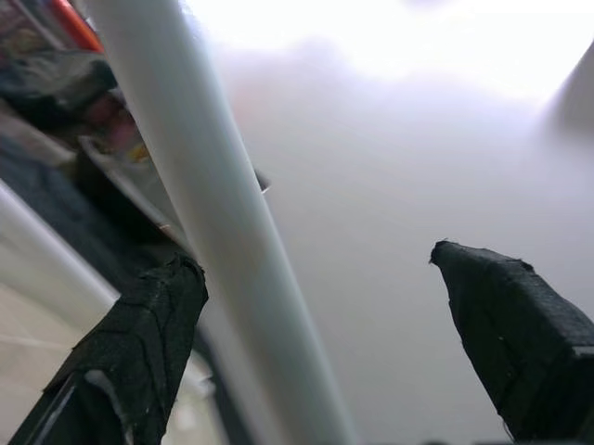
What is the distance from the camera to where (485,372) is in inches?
3.25

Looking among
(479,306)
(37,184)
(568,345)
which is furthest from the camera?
(37,184)

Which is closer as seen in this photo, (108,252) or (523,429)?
(523,429)

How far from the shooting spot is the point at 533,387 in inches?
2.66

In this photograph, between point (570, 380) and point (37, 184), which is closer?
point (570, 380)

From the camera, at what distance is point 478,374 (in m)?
0.086

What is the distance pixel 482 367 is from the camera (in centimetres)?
8.4

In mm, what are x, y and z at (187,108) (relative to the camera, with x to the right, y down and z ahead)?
(-27, -28, 92)

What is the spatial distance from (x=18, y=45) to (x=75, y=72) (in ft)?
0.480

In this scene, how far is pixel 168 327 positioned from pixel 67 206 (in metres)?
0.866

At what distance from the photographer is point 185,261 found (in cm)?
9.8

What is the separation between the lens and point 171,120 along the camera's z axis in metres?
0.094

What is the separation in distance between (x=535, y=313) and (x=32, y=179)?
37.33 inches

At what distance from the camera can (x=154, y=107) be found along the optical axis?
93mm

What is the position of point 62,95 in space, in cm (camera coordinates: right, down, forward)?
(-58.6, -32.0, 93.2)

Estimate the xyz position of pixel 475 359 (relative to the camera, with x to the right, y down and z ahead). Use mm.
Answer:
(40, 31, 87)

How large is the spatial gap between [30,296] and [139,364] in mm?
402

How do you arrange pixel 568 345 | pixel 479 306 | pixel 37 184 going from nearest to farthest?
pixel 568 345, pixel 479 306, pixel 37 184

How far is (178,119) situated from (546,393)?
9.5 centimetres

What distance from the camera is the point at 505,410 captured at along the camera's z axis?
7.6 centimetres

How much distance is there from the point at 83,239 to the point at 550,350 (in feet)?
2.841

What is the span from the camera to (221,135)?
0.100 meters

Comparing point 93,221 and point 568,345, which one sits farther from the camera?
point 93,221
